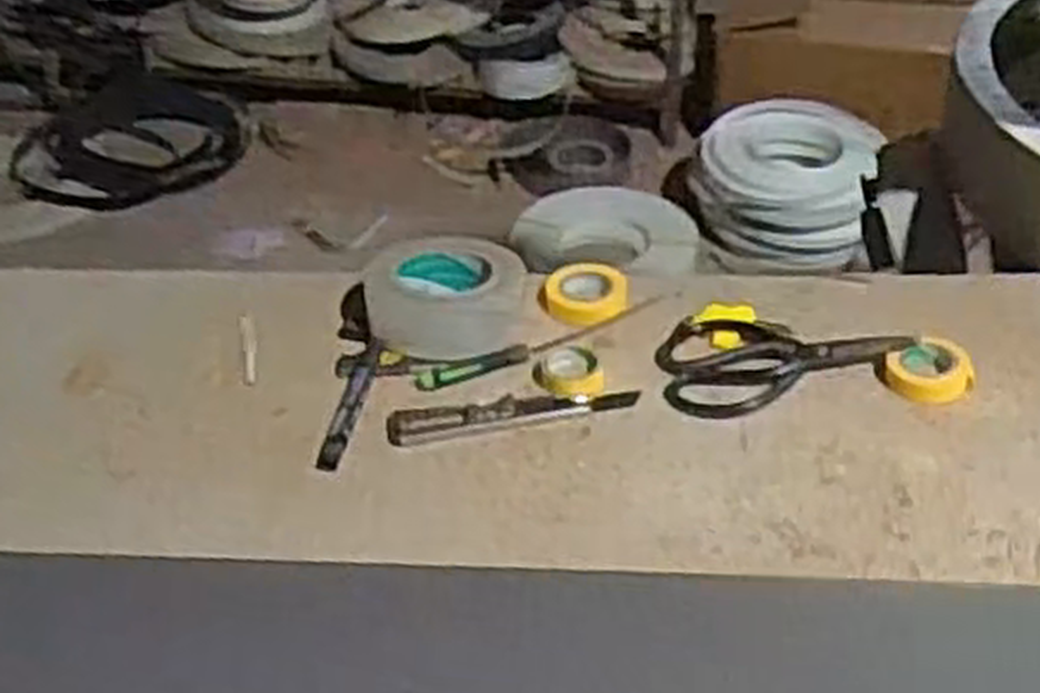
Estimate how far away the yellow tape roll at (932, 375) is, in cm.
95.9
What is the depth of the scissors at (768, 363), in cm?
96.7
